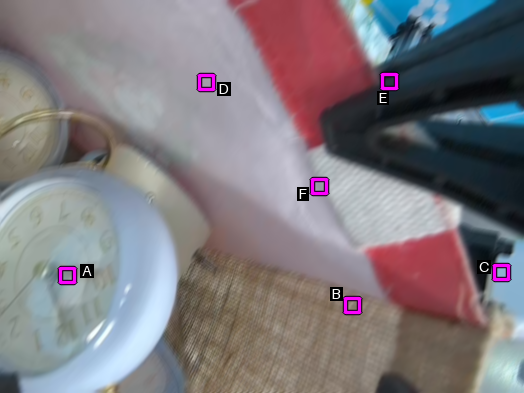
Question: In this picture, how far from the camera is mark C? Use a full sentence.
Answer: Mark C appears at a camera distance of 318 millimeters.

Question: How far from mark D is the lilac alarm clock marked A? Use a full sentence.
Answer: In the real scene, the lilac alarm clock marked A and mark D are separated by 92 millimeters, point to point.

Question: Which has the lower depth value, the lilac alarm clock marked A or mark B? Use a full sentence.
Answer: Comparing the lilac alarm clock marked A with mark B, the nearer to the camera is the lilac alarm clock marked A.

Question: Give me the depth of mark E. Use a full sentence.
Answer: The camera sees mark E at a depth of 112 millimeters.

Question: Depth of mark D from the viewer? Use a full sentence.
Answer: In camera coordinates, mark D has a depth of 147 millimeters.

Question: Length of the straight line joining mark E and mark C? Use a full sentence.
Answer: Mark C lies at a distance from mark E of about 263 millimeters.

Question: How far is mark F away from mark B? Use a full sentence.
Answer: Mark F and mark B sit about 60 millimeters from each other.

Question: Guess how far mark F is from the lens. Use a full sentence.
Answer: The estimated depth of mark F from the camera is 151 millimeters.

